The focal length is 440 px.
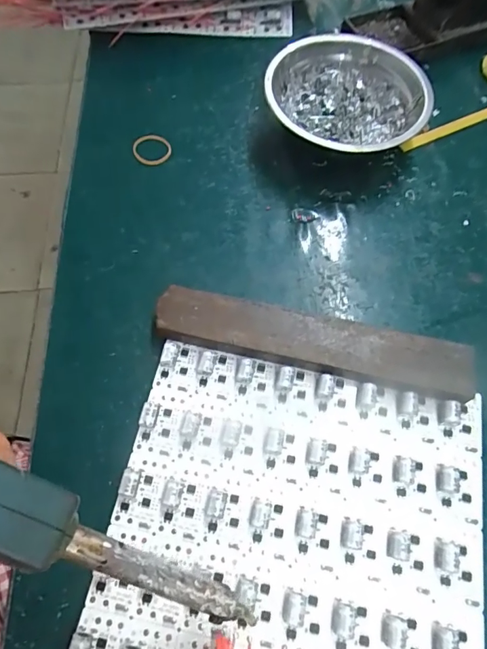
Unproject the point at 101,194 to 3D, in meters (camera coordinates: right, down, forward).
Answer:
(-0.112, -0.102, 0.344)

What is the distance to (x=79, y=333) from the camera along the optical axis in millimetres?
292

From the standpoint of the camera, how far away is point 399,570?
9.27 inches

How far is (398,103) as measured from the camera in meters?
0.35

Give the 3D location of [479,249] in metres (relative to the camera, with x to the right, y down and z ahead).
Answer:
(0.173, -0.055, 0.320)

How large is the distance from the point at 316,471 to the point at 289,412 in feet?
0.12

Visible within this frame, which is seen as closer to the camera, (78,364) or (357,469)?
(357,469)

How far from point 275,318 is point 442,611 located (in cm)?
18.2

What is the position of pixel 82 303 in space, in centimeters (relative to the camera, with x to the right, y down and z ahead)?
(-11.1, -1.5, 30.2)

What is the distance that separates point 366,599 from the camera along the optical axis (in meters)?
0.23

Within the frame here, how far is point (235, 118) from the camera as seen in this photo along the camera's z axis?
37.1 cm

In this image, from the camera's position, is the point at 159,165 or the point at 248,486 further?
the point at 159,165

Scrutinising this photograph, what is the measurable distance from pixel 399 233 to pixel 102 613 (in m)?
0.31

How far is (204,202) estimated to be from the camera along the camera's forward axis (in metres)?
0.34

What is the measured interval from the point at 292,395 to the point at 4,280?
110.9cm

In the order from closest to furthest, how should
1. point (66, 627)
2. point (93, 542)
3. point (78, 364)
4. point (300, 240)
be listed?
point (93, 542), point (66, 627), point (78, 364), point (300, 240)

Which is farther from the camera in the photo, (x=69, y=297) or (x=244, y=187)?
(x=244, y=187)

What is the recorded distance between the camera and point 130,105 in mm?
380

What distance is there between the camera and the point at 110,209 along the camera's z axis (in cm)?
33.7

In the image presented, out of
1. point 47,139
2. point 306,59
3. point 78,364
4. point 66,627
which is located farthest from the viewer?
point 47,139

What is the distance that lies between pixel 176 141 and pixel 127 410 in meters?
0.23

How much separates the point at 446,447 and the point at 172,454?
0.538 feet

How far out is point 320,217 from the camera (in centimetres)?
32.9
